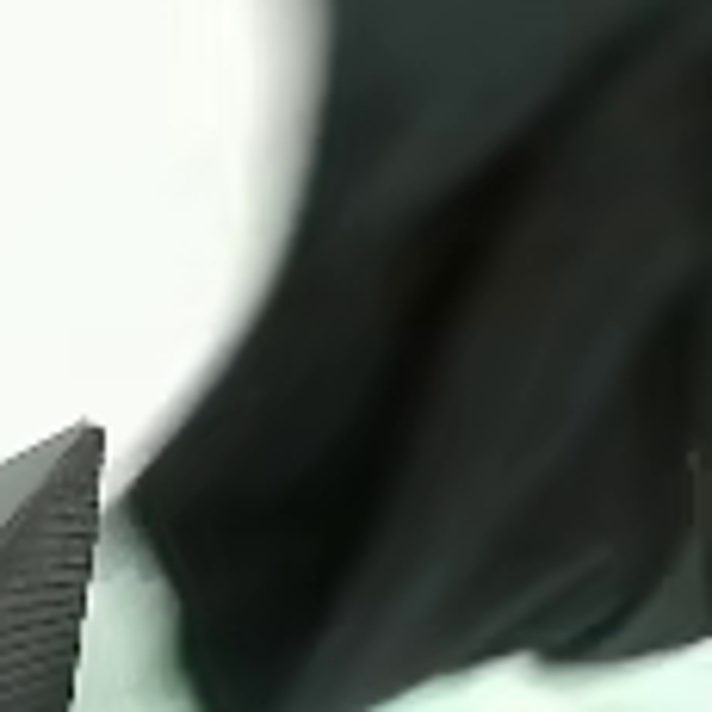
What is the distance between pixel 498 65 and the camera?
0.818 feet

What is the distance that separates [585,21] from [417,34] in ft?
0.107

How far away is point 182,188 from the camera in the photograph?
0.236 meters

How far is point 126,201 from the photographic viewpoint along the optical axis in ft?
0.764

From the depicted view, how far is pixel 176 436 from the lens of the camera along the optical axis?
26.1 centimetres

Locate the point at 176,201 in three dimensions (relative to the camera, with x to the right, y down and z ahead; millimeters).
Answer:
(-28, -25, 236)

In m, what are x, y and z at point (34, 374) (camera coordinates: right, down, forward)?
(-0.052, 0.003, 0.242)

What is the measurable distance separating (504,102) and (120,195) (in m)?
0.069

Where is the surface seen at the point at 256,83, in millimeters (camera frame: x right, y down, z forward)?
(-15, -43, 231)

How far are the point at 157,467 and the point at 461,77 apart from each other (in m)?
0.086

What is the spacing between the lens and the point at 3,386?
0.241m

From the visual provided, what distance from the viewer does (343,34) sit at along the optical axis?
0.765 ft

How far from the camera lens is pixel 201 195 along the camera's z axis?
23.8 cm

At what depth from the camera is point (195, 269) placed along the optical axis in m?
0.245

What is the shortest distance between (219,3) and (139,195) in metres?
0.033

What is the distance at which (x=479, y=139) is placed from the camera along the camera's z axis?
0.256m

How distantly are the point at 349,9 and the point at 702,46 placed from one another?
74mm
